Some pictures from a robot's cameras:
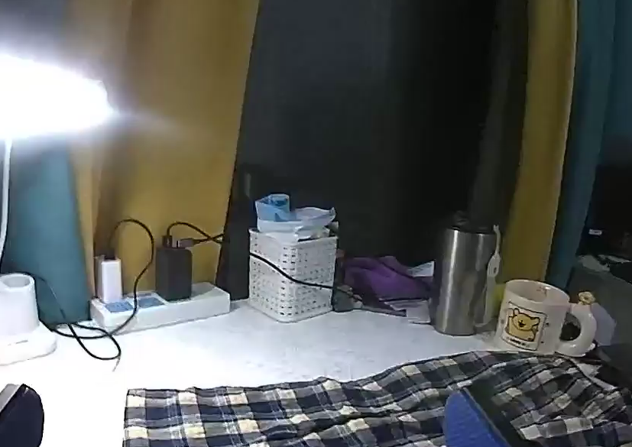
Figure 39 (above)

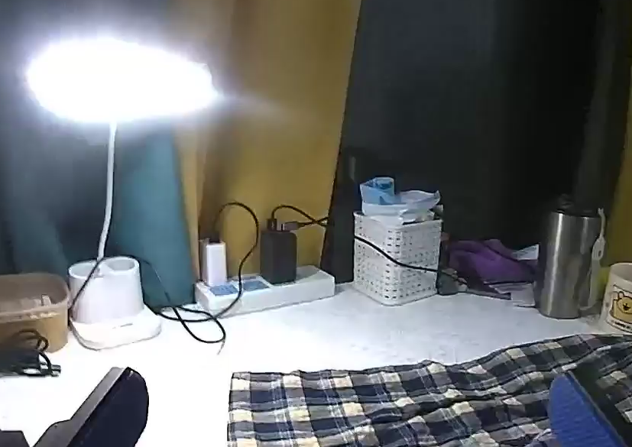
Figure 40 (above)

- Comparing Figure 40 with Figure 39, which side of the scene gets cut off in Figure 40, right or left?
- Right
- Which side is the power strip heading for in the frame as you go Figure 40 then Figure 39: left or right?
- Left
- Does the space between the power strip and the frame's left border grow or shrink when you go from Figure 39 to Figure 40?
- Grow
